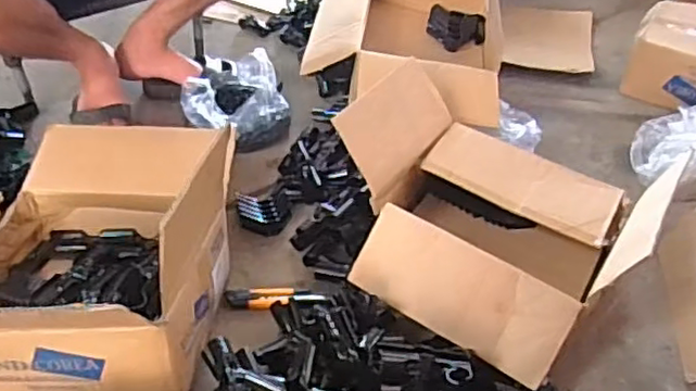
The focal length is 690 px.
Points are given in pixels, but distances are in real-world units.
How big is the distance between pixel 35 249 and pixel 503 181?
73.8cm

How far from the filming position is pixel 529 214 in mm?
1063

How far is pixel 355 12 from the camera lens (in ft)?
4.765

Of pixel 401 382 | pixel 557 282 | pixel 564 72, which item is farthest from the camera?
pixel 564 72

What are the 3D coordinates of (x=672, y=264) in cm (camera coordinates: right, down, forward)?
(54.7, 11.6, 113.7)

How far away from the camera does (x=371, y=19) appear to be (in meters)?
1.572

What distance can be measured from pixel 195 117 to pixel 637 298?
2.814 ft

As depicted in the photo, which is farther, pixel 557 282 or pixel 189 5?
pixel 189 5

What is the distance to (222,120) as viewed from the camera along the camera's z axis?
1.342 meters

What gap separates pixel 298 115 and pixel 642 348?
805 millimetres

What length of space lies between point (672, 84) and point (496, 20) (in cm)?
42.6

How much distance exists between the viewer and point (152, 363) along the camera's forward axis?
2.757 ft

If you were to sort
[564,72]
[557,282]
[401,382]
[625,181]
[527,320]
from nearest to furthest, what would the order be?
[401,382], [527,320], [557,282], [625,181], [564,72]

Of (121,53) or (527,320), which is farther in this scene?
(121,53)

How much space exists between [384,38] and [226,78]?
0.380 m

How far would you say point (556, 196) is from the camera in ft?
3.582

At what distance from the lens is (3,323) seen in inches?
32.96

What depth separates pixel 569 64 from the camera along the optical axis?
164.3cm

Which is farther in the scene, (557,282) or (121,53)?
(121,53)

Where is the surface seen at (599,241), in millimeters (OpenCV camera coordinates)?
(387, 71, 1043)

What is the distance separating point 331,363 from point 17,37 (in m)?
0.753

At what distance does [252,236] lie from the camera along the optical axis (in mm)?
1169

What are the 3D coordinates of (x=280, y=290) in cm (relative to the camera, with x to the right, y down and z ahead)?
(-10.5, 14.8, 108.4)
